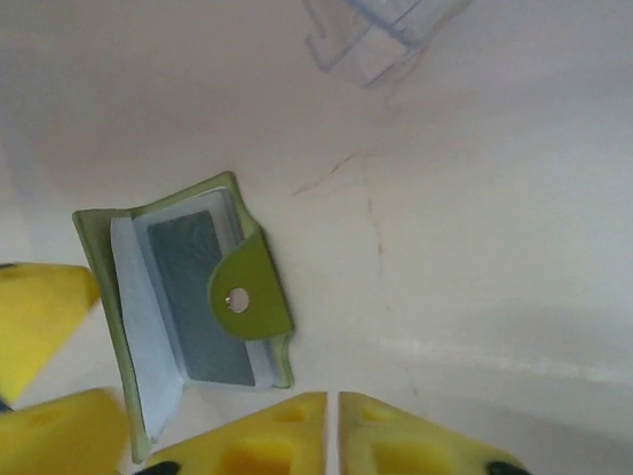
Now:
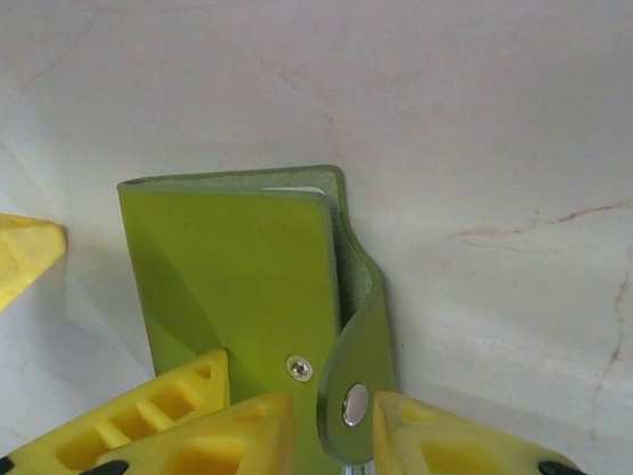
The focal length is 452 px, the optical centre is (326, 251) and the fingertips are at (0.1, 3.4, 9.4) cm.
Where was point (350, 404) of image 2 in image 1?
[233, 300]
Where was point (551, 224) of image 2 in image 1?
[328, 176]
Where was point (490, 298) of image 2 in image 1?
[315, 229]
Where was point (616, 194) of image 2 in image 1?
[348, 149]
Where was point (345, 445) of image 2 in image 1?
[236, 325]
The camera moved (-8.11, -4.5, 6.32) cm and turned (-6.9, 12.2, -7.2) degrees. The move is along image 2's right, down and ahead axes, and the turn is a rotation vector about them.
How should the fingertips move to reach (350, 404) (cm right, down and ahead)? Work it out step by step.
Match in image 1: (233, 300)
Lens distortion: small
Corrected for the turn = (233, 300) rotated by (6.9, -12.2, 7.2) degrees = (125, 228)
Parallax in x = 125 - 350 = -225 px
Pixels from centre = 125 - 326 = -201 px
Depth = (focal length × move right - pixels from centre × move ahead) / parallax = (452 × (-8.11) - (-201) × 6.32) / (-225) = (-3665.72 - (-1270.32)) / (-225) = -2395.4 / (-225) = 10.6 cm
Right of the camera = (x - centre x) × depth / focal length = (350 - 326) × 10.6 / 452 = 0.6 cm
Down from the camera = (y - centre y) × depth / focal length = (404 - 251) × 10.6 / 452 = 3.6 cm
From the fingertips = (right, down, depth) - fingertips = (0.6, 3.6, 10.6) - (0.1, 3.4, 9.4) = (0.5, 0.2, 1.2) cm
Between the fingers? maybe
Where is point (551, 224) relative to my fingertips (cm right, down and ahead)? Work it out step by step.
Match in image 1: (328, 176)
Lens distortion: small
Corrected for the turn = (328, 176) rotated by (6.9, -12.2, 7.2) degrees = (243, 111)
Parallax in x = 243 - 551 = -308 px
Pixels from centre = 243 - 326 = -83 px
Depth = (focal length × move right - pixels from centre × move ahead) / parallax = (452 × (-8.11) - (-83) × 6.32) / (-308) = (-3665.72 - (-524.56)) / (-308) = -3141.16 / (-308) = 10.2 cm
Right of the camera = (x - centre x) × depth / focal length = (551 - 326) × 10.2 / 452 = 5.1 cm
Down from the camera = (y - centre y) × depth / focal length = (224 - 251) × 10.2 / 452 = -0.6 cm
From the fingertips = (right, down, depth) - fingertips = (5.1, -0.6, 10.2) - (0.1, 3.4, 9.4) = (5.0, -4.0, 0.8) cm
Between the fingers? no
